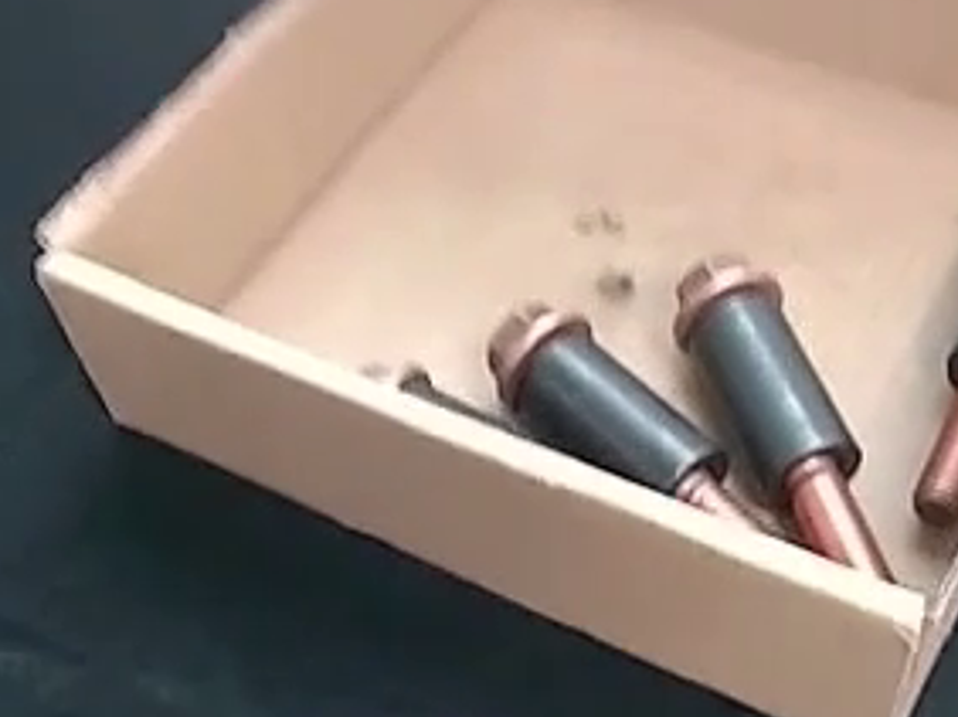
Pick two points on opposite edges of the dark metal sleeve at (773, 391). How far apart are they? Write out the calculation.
Real span ≈ 1.6 cm
Edges: (732, 414), (813, 371)
Span in the image = √((813 − 732)² + (414 − 371)²) = 92 px
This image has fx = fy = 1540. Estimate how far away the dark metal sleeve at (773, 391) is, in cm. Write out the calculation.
Distance from the camera = focal length × real span ÷ span in the image = 1540 × 1.6 ÷ 92 = 26.8 cm
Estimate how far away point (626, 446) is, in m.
0.266
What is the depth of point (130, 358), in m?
0.268
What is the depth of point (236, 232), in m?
0.306
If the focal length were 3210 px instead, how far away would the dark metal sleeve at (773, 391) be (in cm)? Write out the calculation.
Distance from the camera = focal length × real span ÷ span in the image = 3210 × 1.6 ÷ 92 = 55.8 cm
